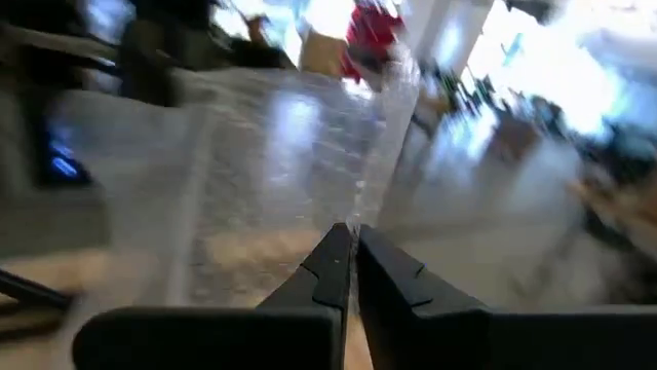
Along the viewing direction, how far away is the spot at pixel (585,197) (m)? -> Approximately 1.88 m.
The spot at pixel (419,176) from the spot at pixel (555,88), distance (m)? -> About 2.03 m, straight-line.
Compute the norm of the vector from the spot at pixel (443,87) to the spot at pixel (585,197). Answer in m. -> Around 2.26 m.
Is the spot at pixel (585,266) at less than 3.9 m from the camera? -> Yes
